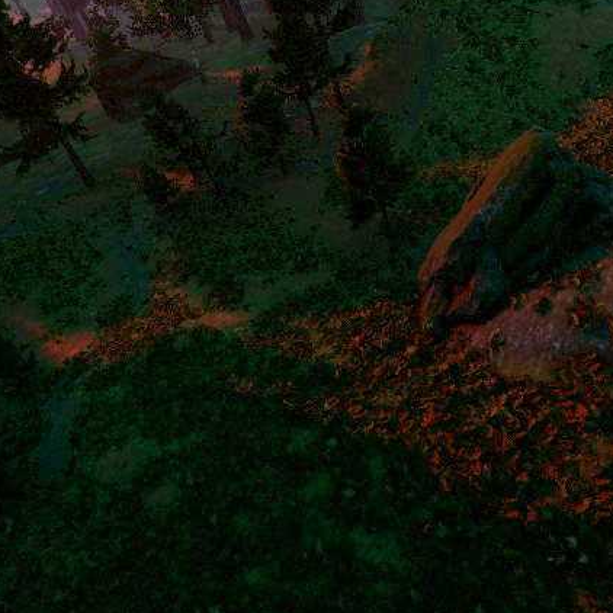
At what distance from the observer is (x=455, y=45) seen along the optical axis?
24.5 metres

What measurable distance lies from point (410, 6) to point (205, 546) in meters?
31.5

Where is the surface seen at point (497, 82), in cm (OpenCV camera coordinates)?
(993, -1167, 2220)

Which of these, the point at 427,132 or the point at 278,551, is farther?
the point at 427,132

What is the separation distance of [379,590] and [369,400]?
420 centimetres

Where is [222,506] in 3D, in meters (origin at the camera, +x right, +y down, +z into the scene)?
(-1.91, 4.77, 12.03)

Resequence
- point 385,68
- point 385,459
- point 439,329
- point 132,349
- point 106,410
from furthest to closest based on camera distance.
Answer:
1. point 385,68
2. point 132,349
3. point 106,410
4. point 439,329
5. point 385,459

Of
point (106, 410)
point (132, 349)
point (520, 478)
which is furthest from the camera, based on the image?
point (132, 349)

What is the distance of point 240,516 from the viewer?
1167cm

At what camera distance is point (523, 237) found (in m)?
11.0

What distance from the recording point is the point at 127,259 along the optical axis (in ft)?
90.9

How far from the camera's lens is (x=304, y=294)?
19.2 m

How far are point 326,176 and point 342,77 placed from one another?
13.9m

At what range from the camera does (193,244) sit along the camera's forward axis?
25.5 m

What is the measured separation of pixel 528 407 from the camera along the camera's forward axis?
31.9ft

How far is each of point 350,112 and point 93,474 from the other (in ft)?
46.7

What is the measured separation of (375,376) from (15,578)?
10390mm

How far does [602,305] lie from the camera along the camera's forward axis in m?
9.36

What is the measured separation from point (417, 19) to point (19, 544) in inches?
1249

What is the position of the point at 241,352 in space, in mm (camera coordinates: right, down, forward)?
(-2213, 1575, 17447)

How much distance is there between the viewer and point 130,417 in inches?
645

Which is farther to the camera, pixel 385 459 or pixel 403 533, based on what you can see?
pixel 385 459

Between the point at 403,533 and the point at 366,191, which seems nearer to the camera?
the point at 403,533
